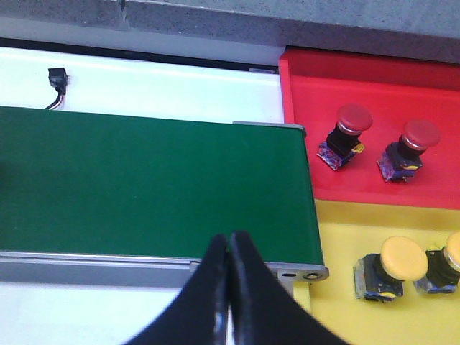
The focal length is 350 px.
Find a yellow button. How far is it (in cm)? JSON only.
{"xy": [405, 261], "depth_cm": 28.6}
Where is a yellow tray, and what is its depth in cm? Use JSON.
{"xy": [353, 229], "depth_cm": 38.5}
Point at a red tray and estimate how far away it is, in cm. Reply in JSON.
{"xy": [401, 90], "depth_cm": 53.1}
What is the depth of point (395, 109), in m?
0.504
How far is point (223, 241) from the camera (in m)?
0.105
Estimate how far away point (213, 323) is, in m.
0.066
